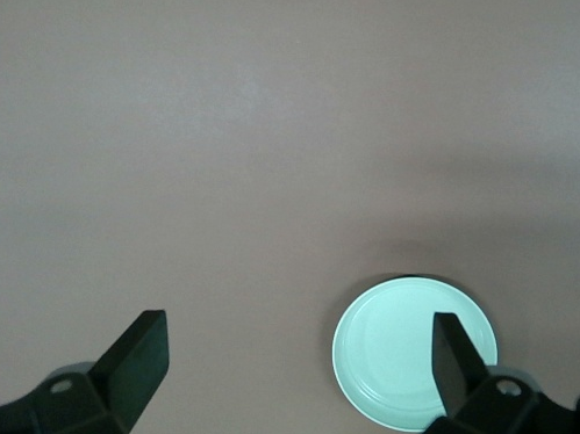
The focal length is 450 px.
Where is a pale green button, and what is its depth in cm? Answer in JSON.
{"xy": [382, 345], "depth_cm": 54.7}
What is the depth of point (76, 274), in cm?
56.1
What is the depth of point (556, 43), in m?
0.514
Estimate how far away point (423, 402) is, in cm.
55.8
